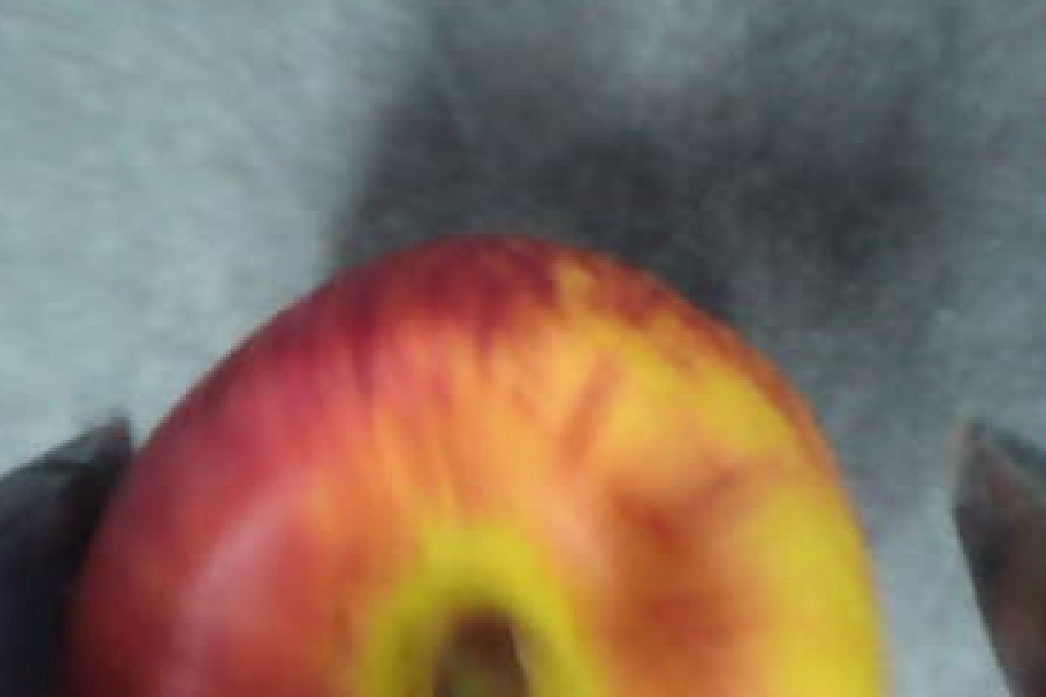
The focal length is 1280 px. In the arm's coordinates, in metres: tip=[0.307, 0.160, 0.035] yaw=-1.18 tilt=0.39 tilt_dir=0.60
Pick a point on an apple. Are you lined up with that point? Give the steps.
Apple: pixel (492, 532)
Spot straight below the gripper: (550, 456)
Gap right in the picture ≈ -0.001 m
Gap up in the picture ≈ 0.002 m
Picture right, in the arm's axes = (cos(yaw), sin(yaw)) = (cos(-1.18), sin(-1.18)) = (0.381, -0.925)
Picture up, in the arm's axes = (-sin(yaw), cos(yaw)) = (0.925, 0.381)
Move = gap right × picture right + gap up × picture up = -0.001 × (0.381, -0.925) + 0.002 × (0.925, 0.381) = (0.001, 0.002) m
Goal = tip + move = (0.307, 0.160) + (0.001, 0.002) = (0.308, 0.162) m
Length of the move = √(0.001² + 0.002²) = 0.002 m
Lined up (within 0.02 m)? 0.002 < 0.02, so yes
